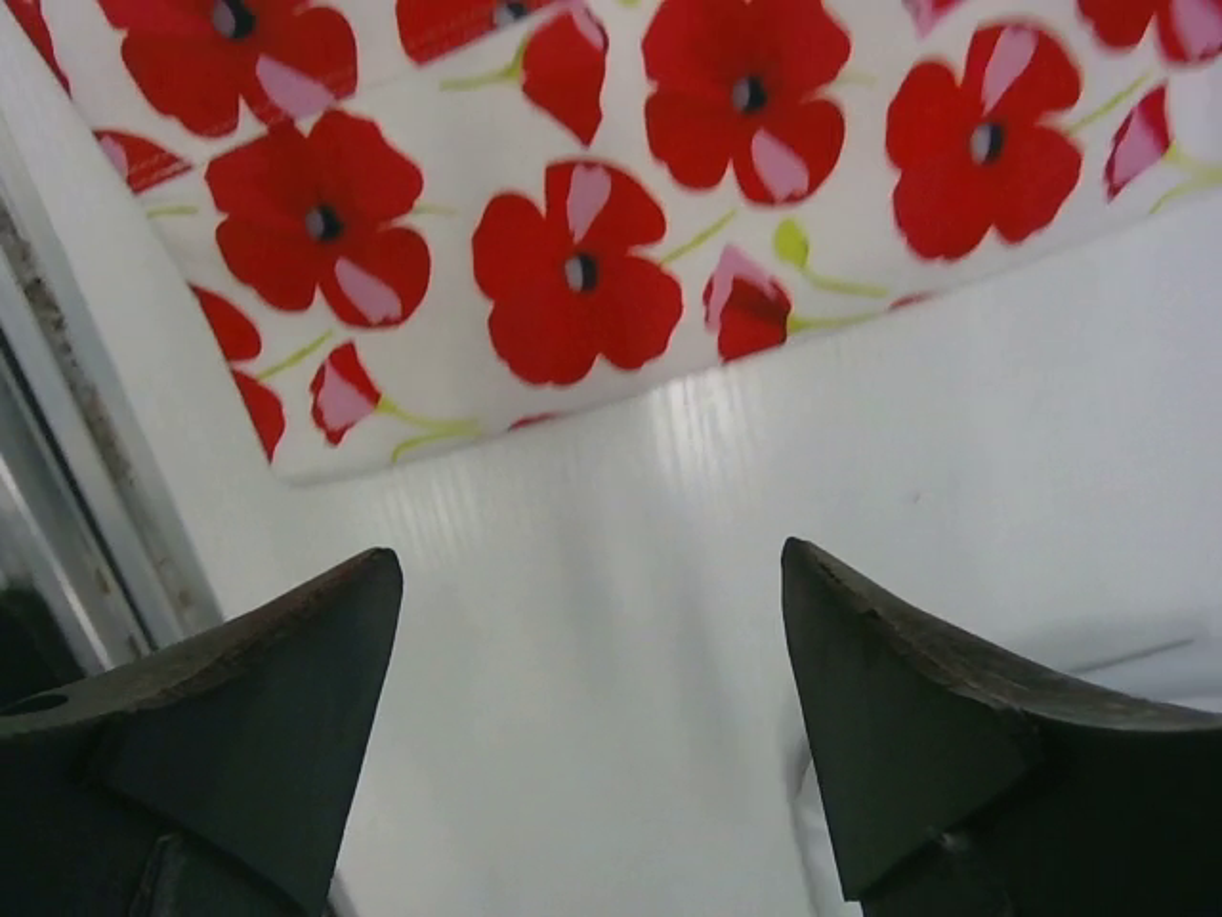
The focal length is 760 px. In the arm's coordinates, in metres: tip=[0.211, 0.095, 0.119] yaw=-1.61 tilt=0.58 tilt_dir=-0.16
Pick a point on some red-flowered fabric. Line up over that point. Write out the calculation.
Red-flowered fabric: pixel (451, 224)
Where the gripper would land: (576, 439)
Offset right in the picture ≈ -0.034 m
Offset up in the picture ≈ 0.065 m
Picture right, in the arm's axes = (cos(yaw), sin(yaw)) = (cos(-1.61), sin(-1.61)) = (-0.039, -0.999)
Picture up, in the arm's axes = (-sin(yaw), cos(yaw)) = (0.999, -0.039)
Move = offset right · picture right + offset up · picture up = -0.034 · (-0.039, -0.999) + 0.065 · (0.999, -0.039) = (0.066, 0.031) m
Target = tip + move = (0.211, 0.095) + (0.066, 0.031) = (0.277, 0.126) m
Distance to move = √(0.066² + 0.031²) = 0.073 m
Lined up before moving (within 0.02 m)? 0.073 ≥ 0.02, so no
